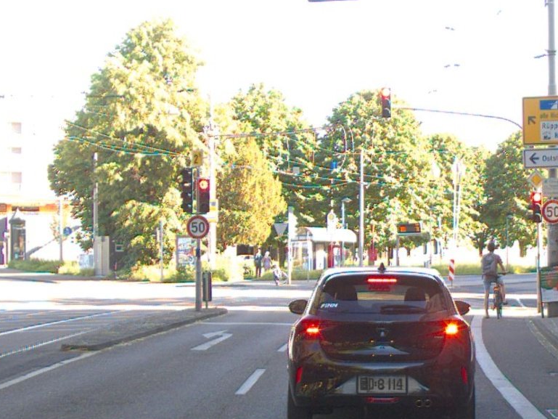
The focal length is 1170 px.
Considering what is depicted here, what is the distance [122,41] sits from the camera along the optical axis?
75160mm

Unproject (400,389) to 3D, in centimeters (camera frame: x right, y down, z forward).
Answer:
(101, 144, 974)

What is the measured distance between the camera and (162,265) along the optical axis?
69.9 m

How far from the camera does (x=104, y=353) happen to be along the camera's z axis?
19.3 metres

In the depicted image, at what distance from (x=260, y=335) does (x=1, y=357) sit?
667 cm

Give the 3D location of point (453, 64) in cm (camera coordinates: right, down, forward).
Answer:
(446, -355, 2991)

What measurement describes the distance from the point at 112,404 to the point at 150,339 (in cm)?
964

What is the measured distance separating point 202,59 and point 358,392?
65401mm

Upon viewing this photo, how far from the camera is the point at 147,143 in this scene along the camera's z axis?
73247 mm

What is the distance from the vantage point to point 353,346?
984cm

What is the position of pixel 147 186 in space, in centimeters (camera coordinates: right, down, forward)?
(-800, -132, 7400)

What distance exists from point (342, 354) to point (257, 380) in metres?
5.44

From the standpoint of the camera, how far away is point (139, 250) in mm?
73698

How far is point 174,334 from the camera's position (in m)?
23.9

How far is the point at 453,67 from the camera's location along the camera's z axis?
1192 inches

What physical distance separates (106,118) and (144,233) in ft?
22.9

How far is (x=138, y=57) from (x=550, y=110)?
46488 mm

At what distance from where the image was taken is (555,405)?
12.5m
